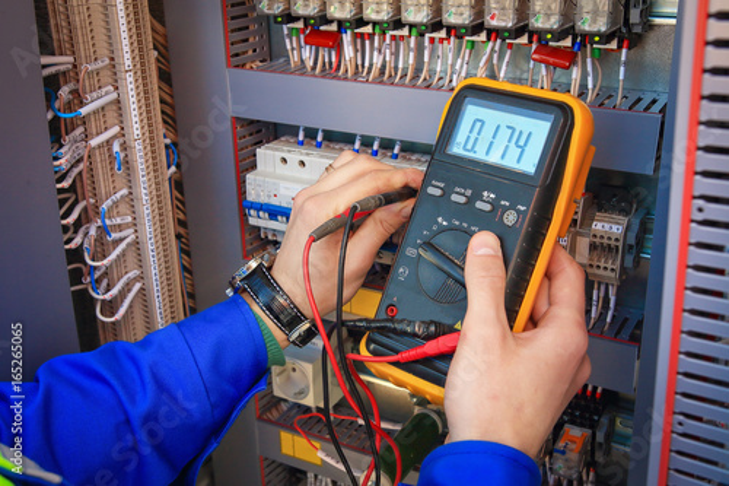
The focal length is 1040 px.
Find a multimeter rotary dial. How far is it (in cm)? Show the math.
Pixel: (443, 266)
Endpoints: (439, 302), (448, 229)
Apparent size = √((448 − 439)² + (302 − 229)²) = 74 px
Real size ≈ 4.3 cm
Depth = focal length × real size ÷ apparent size = 1040 × 4.3 ÷ 74 = 60.4 cm
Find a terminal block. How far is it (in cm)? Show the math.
Pixel: (607, 247)
Endpoints: (604, 280), (610, 213)
Apparent size = √((610 − 604)² + (280 − 213)²) = 67 px
Real size ≈ 4.5 cm
Depth = focal length × real size ÷ apparent size = 1040 × 4.5 ÷ 67 = 69.9 cm
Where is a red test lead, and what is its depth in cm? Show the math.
Pixel: (417, 352)
Endpoints: (349, 358), (457, 343)
Apparent size = √((457 − 349)² + (358 − 343)²) = 109 px
Real size ≈ 6.0 cm
Depth = focal length × real size ÷ apparent size = 1040 × 6.0 ÷ 109 = 57.2 cm
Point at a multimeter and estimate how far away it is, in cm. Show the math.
Pixel: (492, 193)
Endpoints: (392, 380), (550, 91)
Apparent size = √((550 − 392)² + (380 − 91)²) = 329 px
Real size ≈ 19.2 cm
Depth = focal length × real size ÷ apparent size = 1040 × 19.2 ÷ 329 = 60.7 cm
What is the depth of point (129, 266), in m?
0.82
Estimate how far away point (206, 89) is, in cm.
78.4
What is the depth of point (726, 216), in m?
0.51
